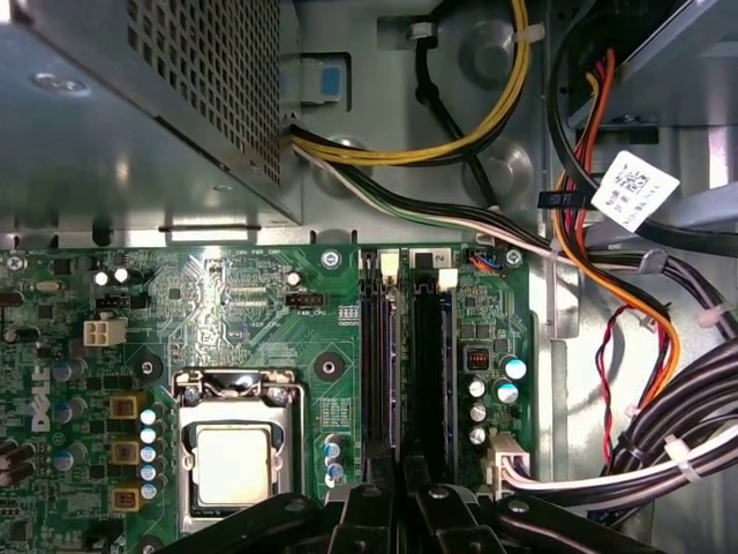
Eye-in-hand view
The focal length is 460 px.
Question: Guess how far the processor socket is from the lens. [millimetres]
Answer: 178 millimeters

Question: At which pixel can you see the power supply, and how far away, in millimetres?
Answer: x=138, y=104, 66 millimeters

